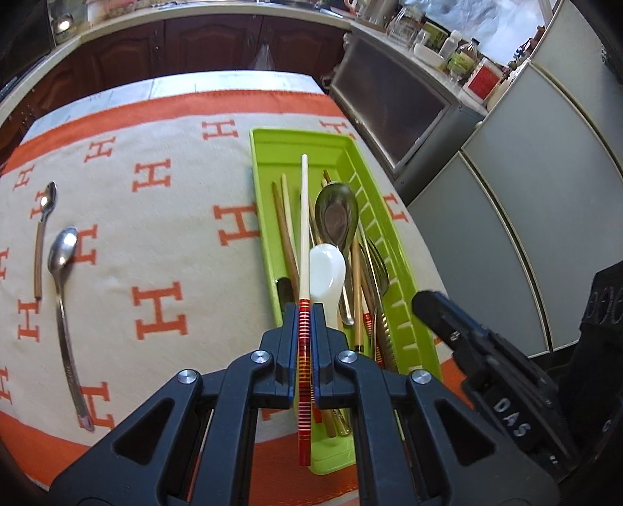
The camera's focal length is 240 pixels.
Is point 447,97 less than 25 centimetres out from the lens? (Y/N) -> N
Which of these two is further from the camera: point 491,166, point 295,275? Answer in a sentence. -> Measured from the camera, the farther of point 491,166 and point 295,275 is point 491,166.
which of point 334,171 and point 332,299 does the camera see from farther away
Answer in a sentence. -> Between point 334,171 and point 332,299, the object deeper in the scene is point 334,171.
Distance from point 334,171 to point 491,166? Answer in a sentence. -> The real-world distance between point 491,166 and point 334,171 is approximately 42.5 centimetres.
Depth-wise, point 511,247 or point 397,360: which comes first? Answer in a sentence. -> Between point 511,247 and point 397,360, the one that comes first in depth is point 397,360.
